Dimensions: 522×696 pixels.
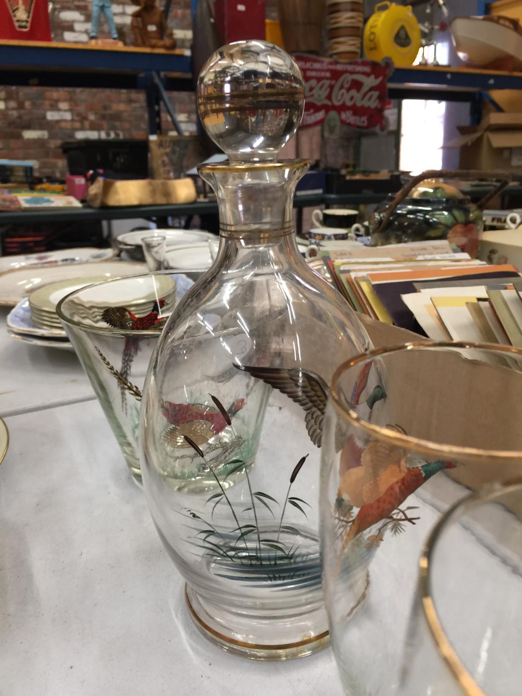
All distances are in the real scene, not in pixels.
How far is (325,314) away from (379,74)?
6.55ft

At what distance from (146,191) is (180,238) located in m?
0.76

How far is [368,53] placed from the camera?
207 centimetres

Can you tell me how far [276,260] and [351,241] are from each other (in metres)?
0.66

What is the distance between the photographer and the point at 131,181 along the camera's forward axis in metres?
1.63

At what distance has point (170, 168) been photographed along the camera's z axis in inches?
72.1

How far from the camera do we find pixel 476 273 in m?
0.48

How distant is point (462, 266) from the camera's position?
0.51 m

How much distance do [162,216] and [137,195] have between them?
0.14m

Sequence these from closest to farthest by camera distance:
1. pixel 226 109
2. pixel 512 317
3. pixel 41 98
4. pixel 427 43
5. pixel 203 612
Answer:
pixel 226 109
pixel 203 612
pixel 512 317
pixel 427 43
pixel 41 98

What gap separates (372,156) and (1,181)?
227 cm

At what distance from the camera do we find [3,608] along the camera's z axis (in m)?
0.27

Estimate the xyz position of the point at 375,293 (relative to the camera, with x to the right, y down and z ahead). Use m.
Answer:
(0.09, -0.04, 0.45)

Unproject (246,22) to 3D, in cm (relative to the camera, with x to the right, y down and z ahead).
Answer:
(-4, -100, 176)

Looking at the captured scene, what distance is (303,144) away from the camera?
2.45 metres

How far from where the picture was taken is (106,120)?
3.20 metres

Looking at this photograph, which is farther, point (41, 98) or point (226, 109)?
point (41, 98)

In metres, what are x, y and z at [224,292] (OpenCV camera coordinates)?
(-0.01, -0.02, 0.23)

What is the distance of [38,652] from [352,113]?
2067 millimetres

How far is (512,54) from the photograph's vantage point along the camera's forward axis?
218cm

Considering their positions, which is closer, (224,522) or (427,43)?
(224,522)

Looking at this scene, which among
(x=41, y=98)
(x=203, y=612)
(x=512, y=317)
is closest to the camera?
(x=203, y=612)

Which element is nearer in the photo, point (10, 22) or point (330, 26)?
point (10, 22)
